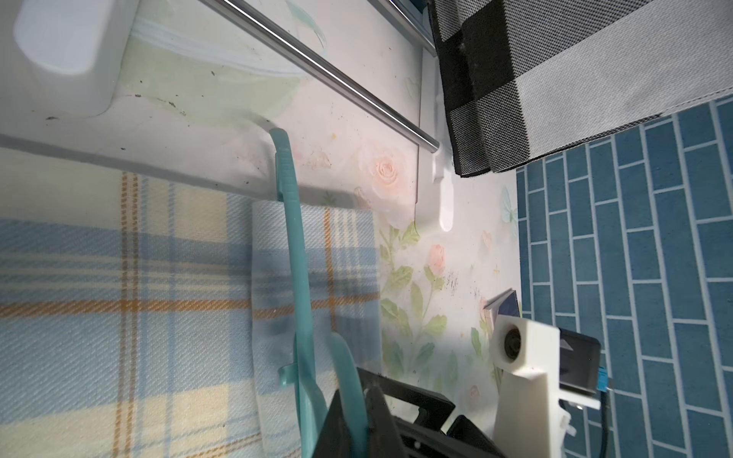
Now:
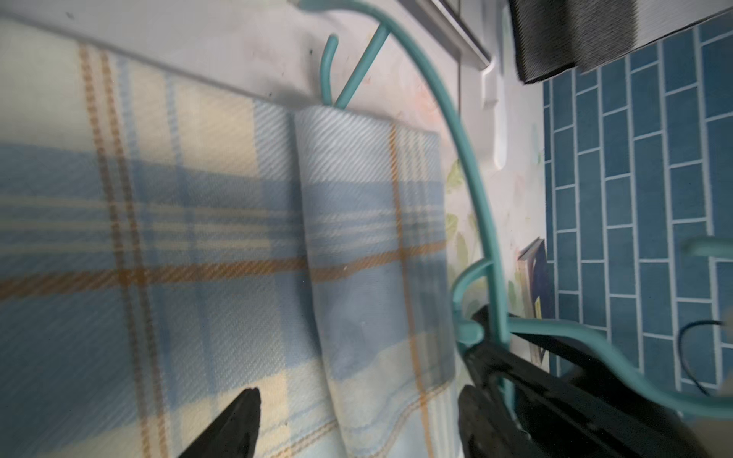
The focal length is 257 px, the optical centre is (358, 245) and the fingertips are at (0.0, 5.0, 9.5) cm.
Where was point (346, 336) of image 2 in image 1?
[272, 362]
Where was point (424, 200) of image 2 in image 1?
[354, 262]
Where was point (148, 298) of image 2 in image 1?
[137, 320]
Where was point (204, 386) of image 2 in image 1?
[165, 385]
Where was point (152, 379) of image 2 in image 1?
[130, 375]
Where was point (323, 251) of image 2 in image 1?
[261, 297]
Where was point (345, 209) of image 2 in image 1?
[280, 268]
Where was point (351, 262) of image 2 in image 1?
[283, 306]
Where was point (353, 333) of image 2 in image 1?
[279, 360]
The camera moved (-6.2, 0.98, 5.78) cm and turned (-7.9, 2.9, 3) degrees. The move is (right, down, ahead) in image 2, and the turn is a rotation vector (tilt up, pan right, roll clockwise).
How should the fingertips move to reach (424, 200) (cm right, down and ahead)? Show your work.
Match in image 1: (354, 262)
Lens distortion: small
With the camera's turn undone = (354, 262) rotated by (7.9, -2.9, -3) degrees = (341, 227)
Disparity in x = 341 − 424 = -83 px
Pixels from centre = 341 − 358 = -17 px
Depth = (focal length × move right − pixels from centre × move ahead) ÷ disparity = (257 × (-6.2) − (-17) × 5.78) ÷ (-83) = (-1593.4 − (-98.26)) ÷ (-83) = -1495.14 ÷ (-83) = 18.0 cm
Right of the camera ≈ 4.6 cm
Down from the camera ≈ -2.9 cm
From the fingertips = (right, down, depth) − fingertips = (4.6, -2.9, 18.0) − (0.0, 5.0, 9.5) = (4.6, -7.9, 8.5) cm
If I closed now, would that point be between the fingertips? no
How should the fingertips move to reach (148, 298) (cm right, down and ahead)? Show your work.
Match in image 1: (137, 320)
Lens distortion: small, but non-square pixels can throw off triangulation
Estimated depth ≈ 10.5 cm
Right of the camera ≈ -8.6 cm
Down from the camera ≈ 2.0 cm
From the fingertips = (right, down, depth) − fingertips = (-8.6, 2.0, 10.5) − (0.0, 5.0, 9.5) = (-8.6, -3.0, 1.0) cm
If I closed now, would that point be between the fingertips? no
